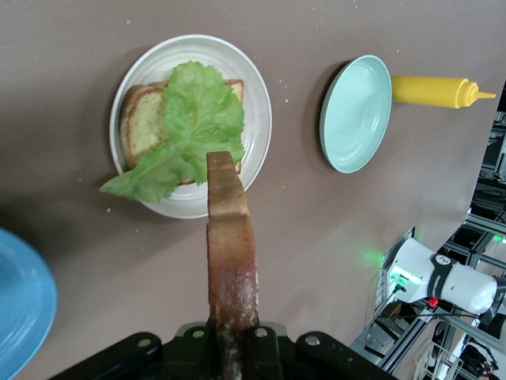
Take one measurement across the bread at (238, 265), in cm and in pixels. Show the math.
Physical span ≈ 1.8 cm
Edge pixels: (208, 266), (255, 265)
Span in pixels = √((255 - 208)² + (266 - 265)²) = 47 px
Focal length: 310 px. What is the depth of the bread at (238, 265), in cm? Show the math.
Distance from the camera = focal length · physical span / span in pixels = 310 · 1.8 / 47 = 11.9 cm
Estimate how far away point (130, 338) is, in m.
0.112
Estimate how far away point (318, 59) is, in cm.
45.6
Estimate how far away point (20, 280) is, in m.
0.279
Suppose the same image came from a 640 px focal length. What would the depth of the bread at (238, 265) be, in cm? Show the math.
Distance from the camera = focal length · physical span / span in pixels = 640 · 1.8 / 47 = 24.5 cm
